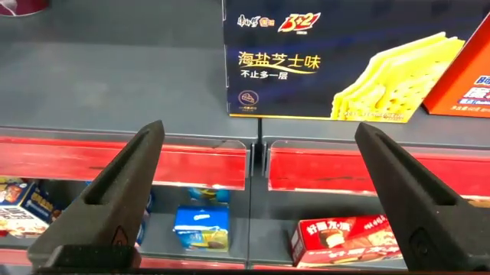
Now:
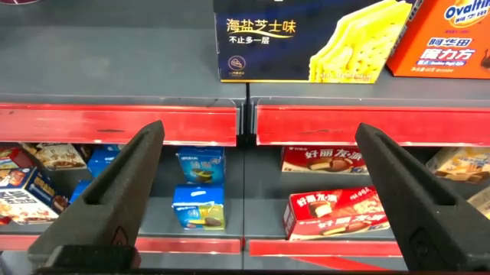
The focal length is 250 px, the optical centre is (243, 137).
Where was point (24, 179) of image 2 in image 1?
[21, 195]
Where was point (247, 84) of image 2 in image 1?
[260, 119]
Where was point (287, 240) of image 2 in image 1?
[294, 266]
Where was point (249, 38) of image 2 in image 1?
[264, 73]
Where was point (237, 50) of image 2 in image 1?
[250, 85]
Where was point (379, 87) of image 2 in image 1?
[411, 126]
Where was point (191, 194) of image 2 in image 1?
[194, 217]
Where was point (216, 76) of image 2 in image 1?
[224, 109]
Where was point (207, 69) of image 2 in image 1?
[214, 99]
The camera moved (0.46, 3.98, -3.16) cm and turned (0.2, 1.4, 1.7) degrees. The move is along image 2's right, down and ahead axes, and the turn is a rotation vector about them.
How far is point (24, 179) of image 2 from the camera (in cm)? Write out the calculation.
Match in image 1: (21, 195)
Lens distortion: small
With the camera's turn undone = (21, 195) rotated by (-0.2, -1.4, -1.7) degrees = (12, 204)
Parallax in y = 204 - 179 = 25 px
Pixels from centre = 204 - 137 = 67 px
Depth = (focal length * move down - pixels from centre * move ahead) / parallax = (250 * 3.98 - 67 * (-3.16)) / 25 = (995 - (-211.72)) / 25 = 1206.72 / 25 = 48.3 cm
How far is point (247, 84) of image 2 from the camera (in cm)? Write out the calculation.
Match in image 1: (260, 119)
Lens distortion: small
With the camera's turn undone = (260, 119) rotated by (-0.2, -1.4, -1.7) degrees = (253, 119)
Parallax in y = 119 - 84 = 35 px
Pixels from centre = 119 - 137 = -18 px
Depth = (focal length * move down - pixels from centre * move ahead) / parallax = (250 * 3.98 - (-18) * (-3.16)) / 35 = (995 - 56.88) / 35 = 938.12 / 35 = 26.8 cm
